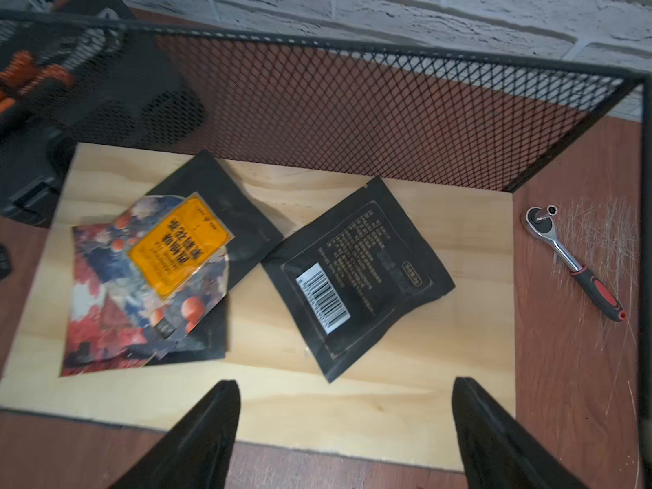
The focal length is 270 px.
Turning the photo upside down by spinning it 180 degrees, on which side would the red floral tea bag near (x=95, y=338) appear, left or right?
right
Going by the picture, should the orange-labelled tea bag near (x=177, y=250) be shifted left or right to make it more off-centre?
left
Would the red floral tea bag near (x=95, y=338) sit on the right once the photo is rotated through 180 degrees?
yes
